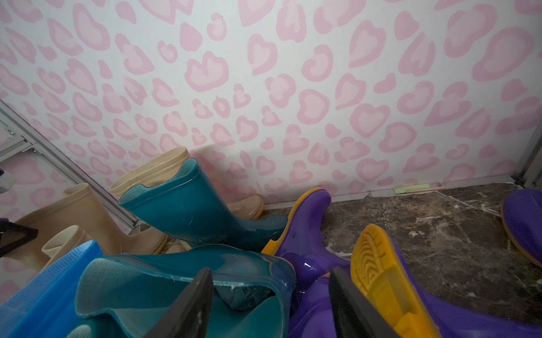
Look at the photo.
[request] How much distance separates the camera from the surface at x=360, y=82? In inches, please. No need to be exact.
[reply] 14 in.
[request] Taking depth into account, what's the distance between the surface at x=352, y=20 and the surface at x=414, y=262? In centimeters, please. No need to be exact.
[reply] 41 cm.
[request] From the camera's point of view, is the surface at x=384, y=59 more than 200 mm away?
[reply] Yes.
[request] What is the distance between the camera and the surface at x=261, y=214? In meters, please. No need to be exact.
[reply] 0.56 m.
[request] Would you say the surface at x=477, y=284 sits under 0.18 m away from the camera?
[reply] No.
